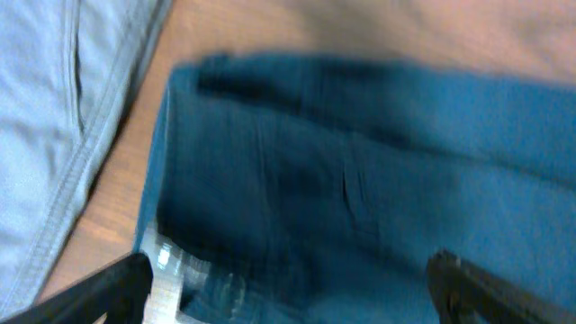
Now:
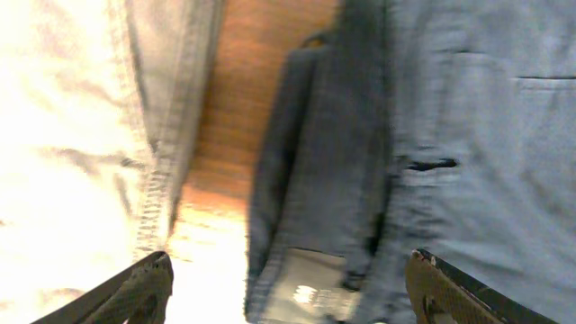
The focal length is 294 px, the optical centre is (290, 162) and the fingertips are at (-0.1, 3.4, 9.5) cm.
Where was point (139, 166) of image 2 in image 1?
[68, 139]
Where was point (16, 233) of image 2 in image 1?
out of view
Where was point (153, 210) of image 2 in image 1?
[74, 176]
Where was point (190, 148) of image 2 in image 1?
[111, 131]
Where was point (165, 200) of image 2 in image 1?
[85, 170]
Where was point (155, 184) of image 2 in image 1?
[78, 155]
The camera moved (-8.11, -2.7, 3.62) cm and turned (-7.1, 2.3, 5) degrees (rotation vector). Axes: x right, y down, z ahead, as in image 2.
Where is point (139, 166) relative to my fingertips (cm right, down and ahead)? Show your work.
Same point in image 1: (68, 139)
Lens distortion: small
Without the rotation = (68, 139) rotated by (7.1, -2.3, -5) degrees = (43, 122)
Disparity in x = 43 - 139 = -96 px
Pixels from centre = 43 - 290 = -247 px
Depth = (focal length * move right - pixels from centre * move ahead) / disparity = (294 * (-8.11) - (-247) * 3.62) / (-96) = (-2384.34 - (-894.14)) / (-96) = -1490.2 / (-96) = 15.5 cm
Right of the camera = (x - centre x) * depth / focal length = (139 - 290) * 15.5 / 294 = -8.0 cm
Down from the camera = (y - centre y) * depth / focal length = (166 - 162) * 15.5 / 294 = 0.2 cm
From the fingertips = (right, down, depth) - fingertips = (-8.0, 0.2, 15.5) - (-0.1, 3.4, 9.5) = (-7.9, -3.2, 6.0) cm
Between the fingers? no
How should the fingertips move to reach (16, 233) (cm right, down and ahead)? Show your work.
Same point in image 1: out of view, so can't triangulate
Estimated depth ≈ 14.0 cm
Right of the camera ≈ -13.2 cm
Down from the camera ≈ 3.4 cm
From the fingertips = (right, down, depth) - fingertips = (-13.2, 3.4, 14.0) - (-0.1, 3.4, 9.5) = (-13.1, 0.0, 4.5) cm
Between the fingers? no
